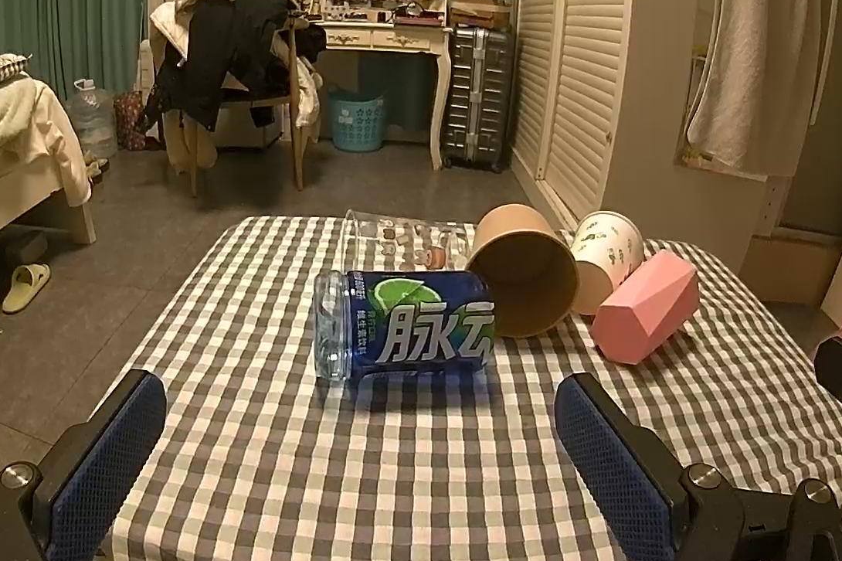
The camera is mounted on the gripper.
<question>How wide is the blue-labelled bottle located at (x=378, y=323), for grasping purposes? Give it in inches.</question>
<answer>Something like 2.4 in.</answer>
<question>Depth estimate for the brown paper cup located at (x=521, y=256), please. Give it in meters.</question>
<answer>Maybe 0.372 m.</answer>
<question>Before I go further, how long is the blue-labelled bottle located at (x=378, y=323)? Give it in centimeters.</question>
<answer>It's about 10.9 cm long.</answer>
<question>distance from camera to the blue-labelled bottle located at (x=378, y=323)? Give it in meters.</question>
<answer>It's 0.275 m away.</answer>
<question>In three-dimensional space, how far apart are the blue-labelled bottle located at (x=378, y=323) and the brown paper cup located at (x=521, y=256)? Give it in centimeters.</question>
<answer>roughly 15.8 cm</answer>
